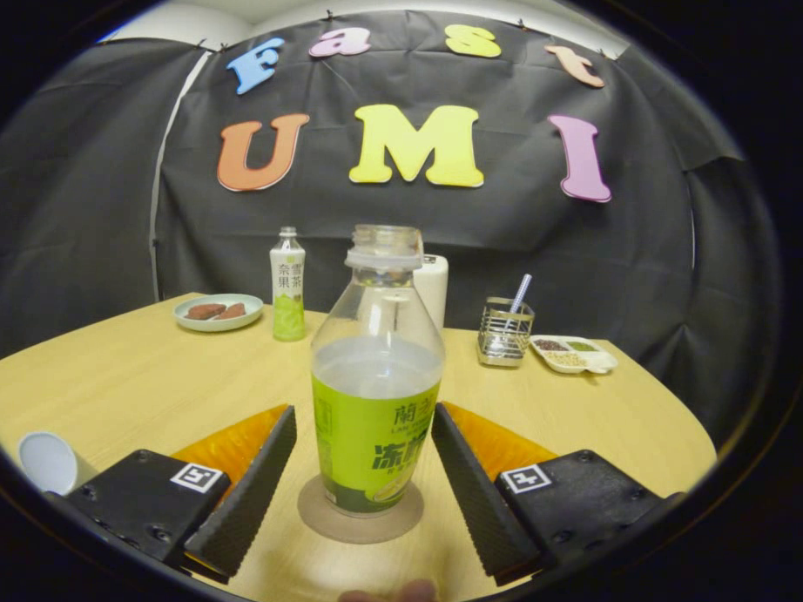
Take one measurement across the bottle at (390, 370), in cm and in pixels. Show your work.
True size ≈ 5.8 cm
Endpoints: (312, 370), (441, 370)
Size in the image = 441 − 312 = 129 px
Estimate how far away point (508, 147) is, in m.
0.527
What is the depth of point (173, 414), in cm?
23.3
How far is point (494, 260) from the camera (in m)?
0.599
